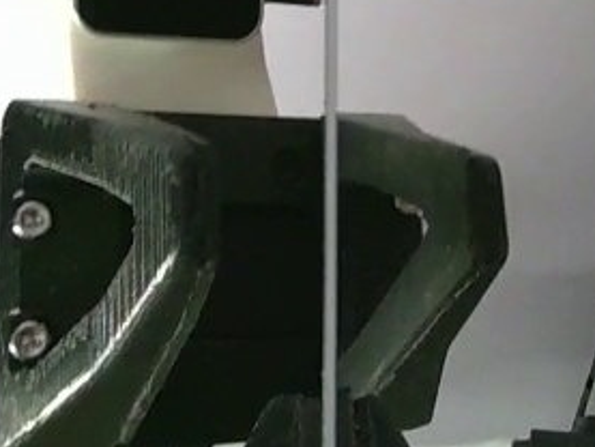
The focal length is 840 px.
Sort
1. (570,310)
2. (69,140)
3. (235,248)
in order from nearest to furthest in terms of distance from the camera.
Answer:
(69,140) → (235,248) → (570,310)

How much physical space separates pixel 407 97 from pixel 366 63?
0.154 feet

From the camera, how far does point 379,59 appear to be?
71.9 centimetres

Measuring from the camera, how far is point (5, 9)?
70.0cm

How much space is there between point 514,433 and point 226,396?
0.68 m

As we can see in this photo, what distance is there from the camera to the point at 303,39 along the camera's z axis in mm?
710

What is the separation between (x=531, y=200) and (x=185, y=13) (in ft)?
1.99

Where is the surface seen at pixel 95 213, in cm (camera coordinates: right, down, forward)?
(-3.8, -0.2, 16.1)

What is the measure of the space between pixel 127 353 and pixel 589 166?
2.224ft

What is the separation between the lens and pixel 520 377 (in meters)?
0.78

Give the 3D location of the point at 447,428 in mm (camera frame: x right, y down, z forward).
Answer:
(140, 189, 796)

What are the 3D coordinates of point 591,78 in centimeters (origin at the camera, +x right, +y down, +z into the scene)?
(25.8, -12.7, 72.0)

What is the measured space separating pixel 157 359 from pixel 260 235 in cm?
5.2

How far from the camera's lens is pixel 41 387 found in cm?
14.5

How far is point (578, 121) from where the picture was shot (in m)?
0.73

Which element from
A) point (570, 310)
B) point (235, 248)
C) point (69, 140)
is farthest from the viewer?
point (570, 310)

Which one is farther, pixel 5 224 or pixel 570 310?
pixel 570 310

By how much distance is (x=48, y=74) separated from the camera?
71.4 cm

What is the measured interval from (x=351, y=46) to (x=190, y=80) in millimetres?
543

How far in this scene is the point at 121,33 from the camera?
7.20 inches

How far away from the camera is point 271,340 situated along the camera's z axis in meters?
0.17
